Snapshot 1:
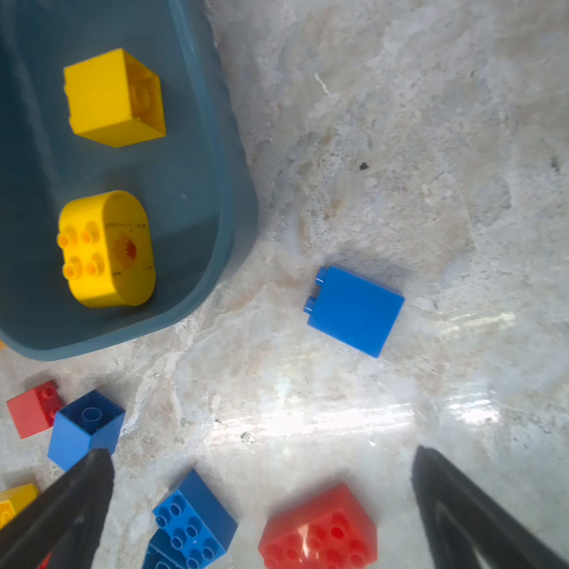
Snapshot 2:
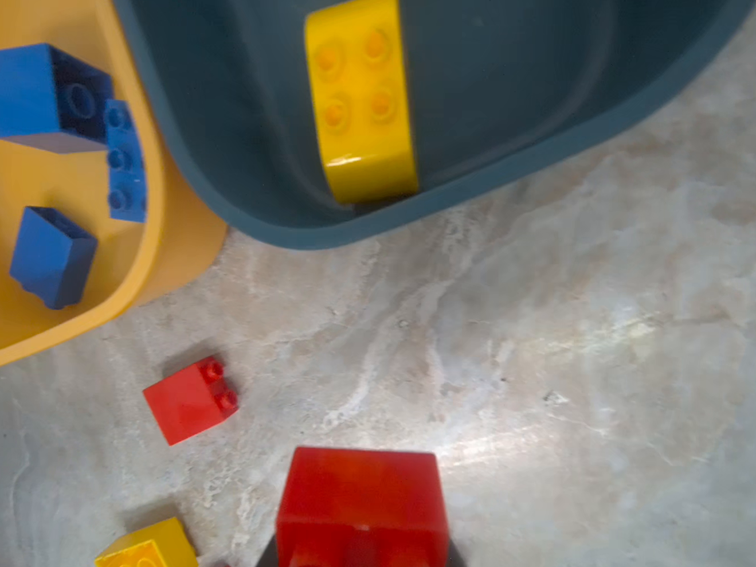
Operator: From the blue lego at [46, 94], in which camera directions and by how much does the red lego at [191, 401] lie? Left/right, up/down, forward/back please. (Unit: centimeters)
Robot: Right by 4.4 centimetres, down by 12.6 centimetres, forward by 3.8 centimetres
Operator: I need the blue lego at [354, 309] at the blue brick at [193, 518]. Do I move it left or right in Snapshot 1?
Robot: Left
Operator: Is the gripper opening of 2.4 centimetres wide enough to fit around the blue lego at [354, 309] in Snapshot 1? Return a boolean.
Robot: False
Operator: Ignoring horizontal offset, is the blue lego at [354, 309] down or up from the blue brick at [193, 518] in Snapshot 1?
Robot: Up
